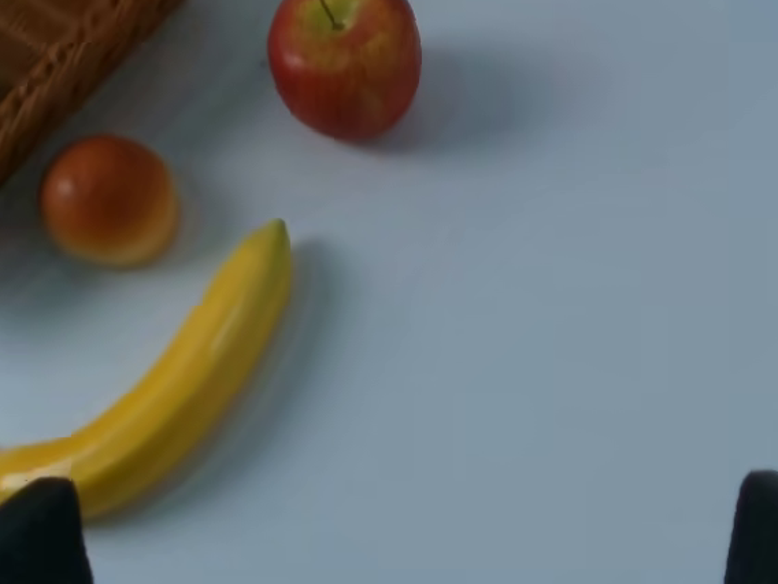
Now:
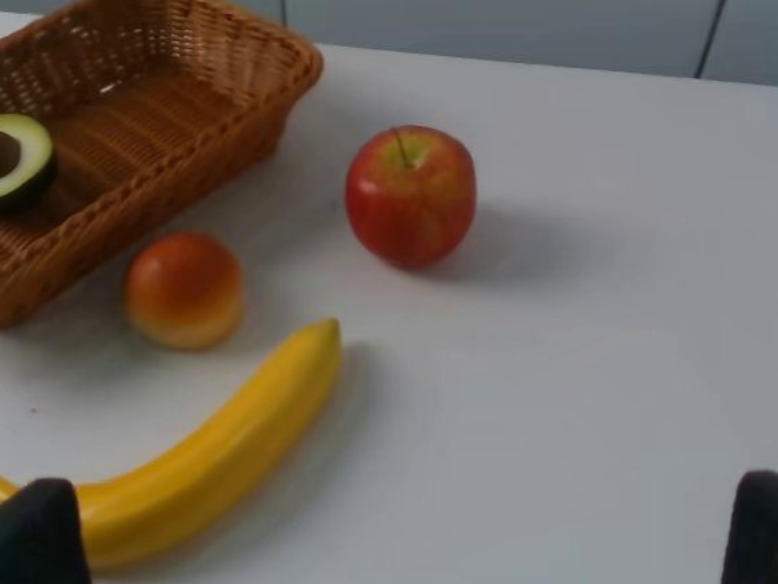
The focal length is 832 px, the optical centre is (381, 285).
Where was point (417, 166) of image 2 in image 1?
[347, 27]
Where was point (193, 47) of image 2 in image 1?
out of view
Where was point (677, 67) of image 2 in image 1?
out of view
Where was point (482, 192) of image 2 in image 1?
[429, 29]
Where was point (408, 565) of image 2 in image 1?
[383, 476]
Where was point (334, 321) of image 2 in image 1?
[280, 223]
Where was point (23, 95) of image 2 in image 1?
out of view
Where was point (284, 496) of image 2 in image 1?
[251, 420]
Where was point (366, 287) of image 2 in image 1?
[310, 167]
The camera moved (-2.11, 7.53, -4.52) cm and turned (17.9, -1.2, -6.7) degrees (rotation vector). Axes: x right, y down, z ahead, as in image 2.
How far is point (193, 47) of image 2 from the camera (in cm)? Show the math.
Match in image 1: out of view, so can't triangulate
Estimated depth ~ 63.3 cm
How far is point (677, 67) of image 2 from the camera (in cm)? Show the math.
Match in image 1: out of view, so can't triangulate
Estimated depth ~ 79.9 cm
